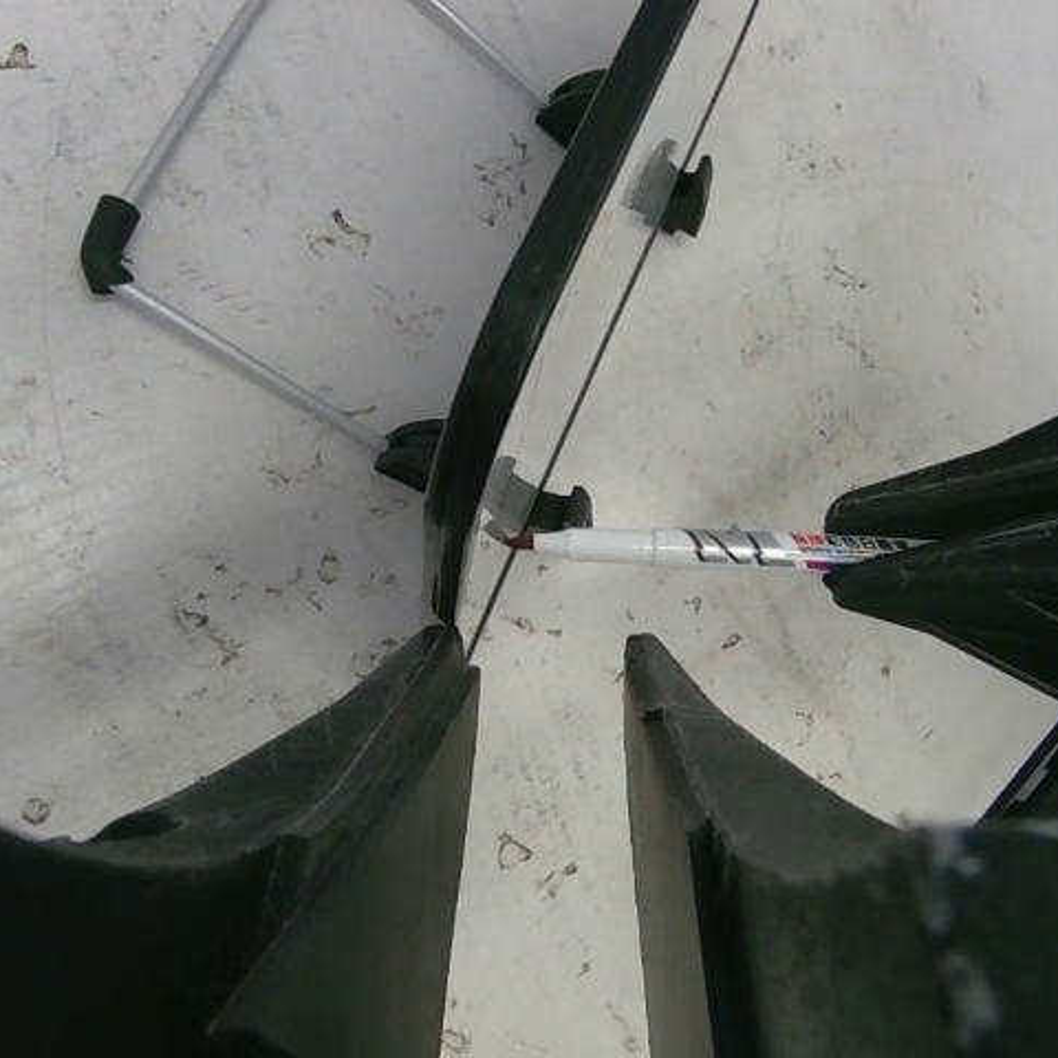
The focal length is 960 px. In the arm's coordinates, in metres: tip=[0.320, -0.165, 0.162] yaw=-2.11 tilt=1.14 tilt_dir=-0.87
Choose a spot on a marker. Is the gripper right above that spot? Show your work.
Marker: at (816, 552)
Where the gripper would land: (253, 662)
Gap right in the picture ≈ 0.097 m
Gap up in the picture ≈ 0.027 m
Picture right, in the arm's axes = (cos(yaw), sin(yaw)) = (cos(-2.11), sin(-2.11)) = (-0.513, -0.858)
Picture up, in the arm's axes = (-sin(yaw), cos(yaw)) = (0.858, -0.513)
Move = gap right × picture right + gap up × picture up = 0.097 × (-0.513, -0.858) + 0.027 × (0.858, -0.513) = (-0.027, -0.097) m
New position = tip + move = (0.320, -0.165) + (-0.027, -0.097) = (0.293, -0.262) m
Distance to move = √((-0.027)² + (-0.097)²) = 0.101 m
Lined up (within 0.02 m)? 0.101 ≥ 0.02, so no
